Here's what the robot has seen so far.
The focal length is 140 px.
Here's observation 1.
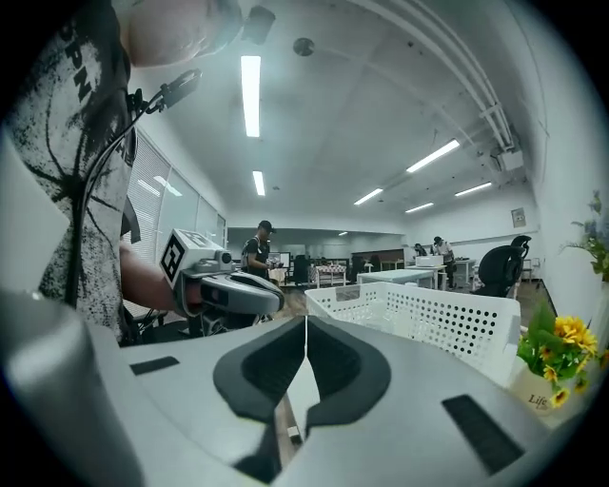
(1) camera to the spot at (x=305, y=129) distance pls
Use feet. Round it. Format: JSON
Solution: {"answer_ft": 8}
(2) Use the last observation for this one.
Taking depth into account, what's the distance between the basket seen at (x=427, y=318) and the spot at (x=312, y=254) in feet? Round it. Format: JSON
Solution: {"answer_ft": 17}
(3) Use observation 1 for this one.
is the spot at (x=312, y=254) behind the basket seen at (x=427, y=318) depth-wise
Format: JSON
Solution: {"answer": true}
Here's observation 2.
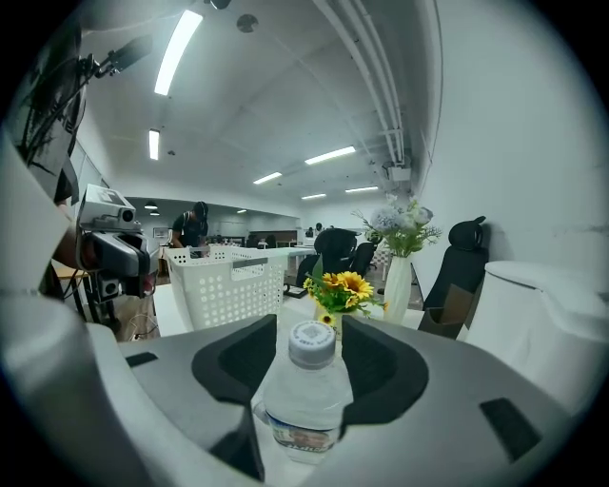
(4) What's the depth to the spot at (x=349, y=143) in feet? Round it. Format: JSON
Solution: {"answer_ft": 11}
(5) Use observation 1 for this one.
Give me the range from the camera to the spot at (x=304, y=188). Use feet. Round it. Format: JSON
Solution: {"answer_ft": 16}
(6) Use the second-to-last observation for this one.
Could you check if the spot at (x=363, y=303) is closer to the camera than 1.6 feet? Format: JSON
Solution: {"answer": true}
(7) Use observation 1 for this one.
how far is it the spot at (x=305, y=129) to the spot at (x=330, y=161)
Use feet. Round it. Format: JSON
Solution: {"answer_ft": 4}
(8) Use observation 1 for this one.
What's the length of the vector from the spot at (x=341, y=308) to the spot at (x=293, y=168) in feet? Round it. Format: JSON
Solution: {"answer_ft": 14}
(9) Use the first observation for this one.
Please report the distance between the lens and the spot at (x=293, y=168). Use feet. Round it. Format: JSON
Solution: {"answer_ft": 13}
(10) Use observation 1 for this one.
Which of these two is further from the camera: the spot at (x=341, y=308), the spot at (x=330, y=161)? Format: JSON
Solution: {"answer": "spot at (x=330, y=161)"}
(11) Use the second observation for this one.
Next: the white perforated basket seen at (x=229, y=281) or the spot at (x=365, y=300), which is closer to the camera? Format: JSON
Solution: {"answer": "white perforated basket seen at (x=229, y=281)"}
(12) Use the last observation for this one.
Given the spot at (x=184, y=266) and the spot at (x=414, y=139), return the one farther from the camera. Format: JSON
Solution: {"answer": "spot at (x=414, y=139)"}
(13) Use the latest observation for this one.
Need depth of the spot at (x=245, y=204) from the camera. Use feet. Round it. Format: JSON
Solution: {"answer_ft": 17}
